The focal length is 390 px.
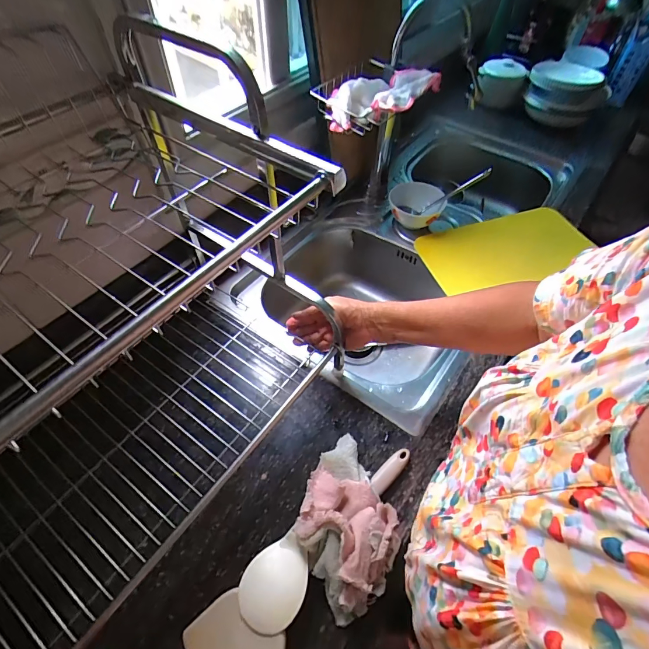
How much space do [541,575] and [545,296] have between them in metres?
0.220

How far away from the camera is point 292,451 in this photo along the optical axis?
0.527 metres

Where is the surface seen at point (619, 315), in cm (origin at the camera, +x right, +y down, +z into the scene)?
(18.8, -0.6, 24.7)

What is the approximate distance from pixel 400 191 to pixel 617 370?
2.137 feet

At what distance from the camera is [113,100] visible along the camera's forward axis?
1.379 feet

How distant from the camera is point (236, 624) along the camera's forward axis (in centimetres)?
40.0

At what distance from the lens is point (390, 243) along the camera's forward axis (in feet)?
2.714

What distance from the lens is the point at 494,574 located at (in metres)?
0.222

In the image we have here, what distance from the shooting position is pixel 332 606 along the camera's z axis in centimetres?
40.8

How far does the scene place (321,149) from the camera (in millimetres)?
858

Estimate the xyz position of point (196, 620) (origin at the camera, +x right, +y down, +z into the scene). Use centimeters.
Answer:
(-13.5, 31.3, 40.8)

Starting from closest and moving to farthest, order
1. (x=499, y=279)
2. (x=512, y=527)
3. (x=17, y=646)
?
(x=512, y=527) → (x=17, y=646) → (x=499, y=279)

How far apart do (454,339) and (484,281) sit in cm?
40.9

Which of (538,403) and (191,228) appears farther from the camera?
(191,228)

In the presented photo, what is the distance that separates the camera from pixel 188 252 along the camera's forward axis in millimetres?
637

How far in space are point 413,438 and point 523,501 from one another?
1.013 feet

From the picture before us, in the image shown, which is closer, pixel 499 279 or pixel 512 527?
pixel 512 527

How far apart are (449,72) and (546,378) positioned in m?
0.814

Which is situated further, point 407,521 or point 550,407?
point 407,521

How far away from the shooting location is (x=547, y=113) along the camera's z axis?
961 mm

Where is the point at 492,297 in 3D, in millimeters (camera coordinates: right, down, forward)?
(188, -30, 433)

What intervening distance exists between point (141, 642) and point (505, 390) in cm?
44.5

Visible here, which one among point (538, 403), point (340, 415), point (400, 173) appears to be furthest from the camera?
point (400, 173)
